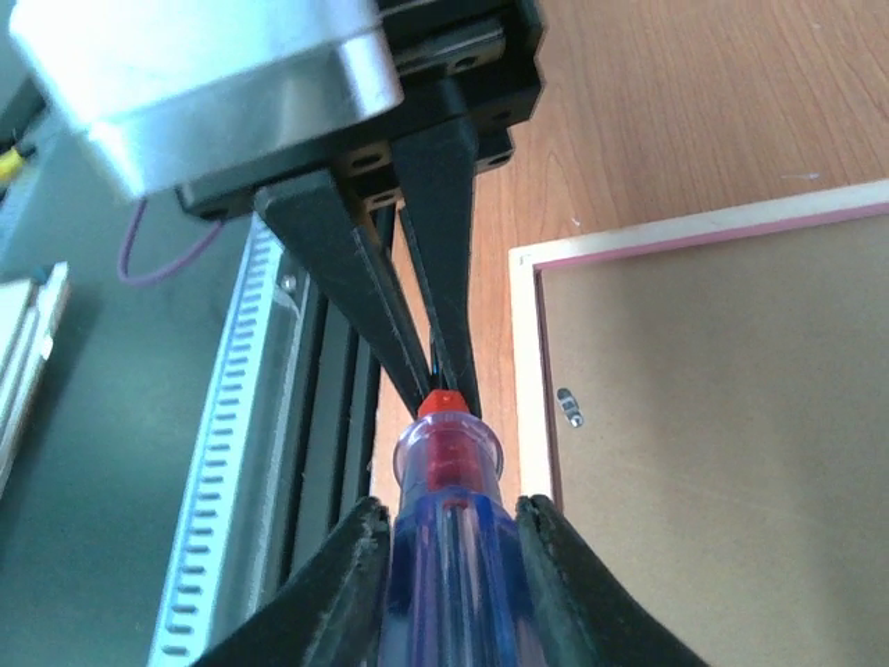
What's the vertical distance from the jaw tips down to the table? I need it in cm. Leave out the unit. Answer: 20.7
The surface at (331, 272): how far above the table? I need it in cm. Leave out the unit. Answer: 20.5
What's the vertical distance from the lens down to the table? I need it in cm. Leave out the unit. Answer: 30.2
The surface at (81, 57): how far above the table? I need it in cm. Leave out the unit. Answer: 27.6
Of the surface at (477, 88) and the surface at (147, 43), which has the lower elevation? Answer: surface at (477, 88)
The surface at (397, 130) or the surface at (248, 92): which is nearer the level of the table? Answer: surface at (397, 130)
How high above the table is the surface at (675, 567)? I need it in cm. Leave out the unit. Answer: 0.0
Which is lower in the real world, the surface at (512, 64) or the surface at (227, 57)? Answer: surface at (512, 64)
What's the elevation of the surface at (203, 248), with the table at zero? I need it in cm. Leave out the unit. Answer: 0.0
